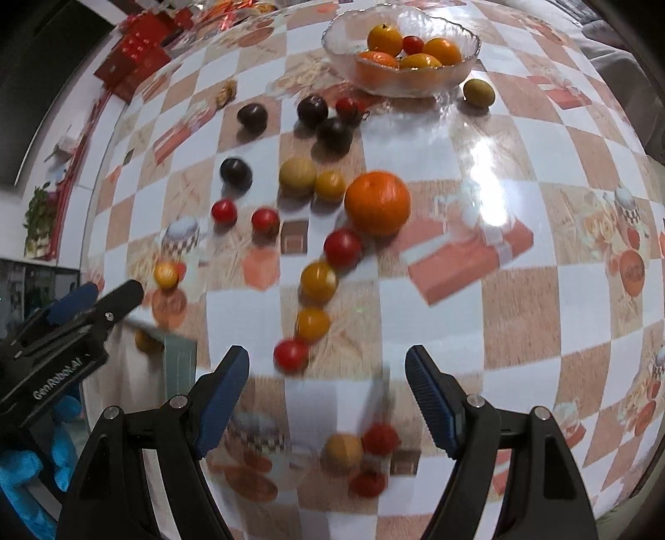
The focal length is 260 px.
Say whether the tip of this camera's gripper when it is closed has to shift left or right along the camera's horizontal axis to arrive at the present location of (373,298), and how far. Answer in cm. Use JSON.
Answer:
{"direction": "right", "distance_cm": 2.8}

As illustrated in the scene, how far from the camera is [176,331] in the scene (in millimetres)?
196

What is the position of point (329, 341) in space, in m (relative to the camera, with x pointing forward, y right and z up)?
(0.161, 0.002, -0.037)

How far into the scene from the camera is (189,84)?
0.234 meters

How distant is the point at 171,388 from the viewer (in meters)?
0.156

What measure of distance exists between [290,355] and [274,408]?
0.052m

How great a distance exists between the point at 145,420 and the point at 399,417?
0.469 ft

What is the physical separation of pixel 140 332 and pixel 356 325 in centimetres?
18.2

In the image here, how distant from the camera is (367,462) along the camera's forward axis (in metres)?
0.147

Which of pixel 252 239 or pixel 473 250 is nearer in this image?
pixel 473 250

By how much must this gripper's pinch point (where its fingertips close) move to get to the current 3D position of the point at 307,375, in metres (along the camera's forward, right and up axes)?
(0.033, -0.014, -0.025)

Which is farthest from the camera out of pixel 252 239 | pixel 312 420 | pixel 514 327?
pixel 252 239

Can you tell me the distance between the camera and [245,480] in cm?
16.8

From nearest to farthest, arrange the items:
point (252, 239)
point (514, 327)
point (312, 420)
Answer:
1. point (514, 327)
2. point (312, 420)
3. point (252, 239)

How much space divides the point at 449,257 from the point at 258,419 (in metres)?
0.177

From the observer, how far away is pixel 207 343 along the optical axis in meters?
0.186

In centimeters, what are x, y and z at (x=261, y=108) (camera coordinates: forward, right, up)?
(17.4, -5.5, 14.8)

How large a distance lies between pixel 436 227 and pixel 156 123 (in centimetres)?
36.6

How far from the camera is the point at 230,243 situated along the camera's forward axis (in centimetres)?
18.7

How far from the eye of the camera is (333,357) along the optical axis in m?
0.160

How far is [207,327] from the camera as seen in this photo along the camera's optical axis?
0.187 metres

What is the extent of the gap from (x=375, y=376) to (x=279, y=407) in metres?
0.072

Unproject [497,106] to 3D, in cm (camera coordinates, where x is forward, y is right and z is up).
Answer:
(14.0, 14.5, 15.0)

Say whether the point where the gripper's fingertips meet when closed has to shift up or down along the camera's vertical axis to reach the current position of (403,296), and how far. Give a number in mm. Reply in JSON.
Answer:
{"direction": "up", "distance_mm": 29}

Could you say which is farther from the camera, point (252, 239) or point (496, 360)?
point (252, 239)

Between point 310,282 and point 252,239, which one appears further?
point 252,239

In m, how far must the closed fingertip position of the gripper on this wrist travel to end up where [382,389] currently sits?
0.050
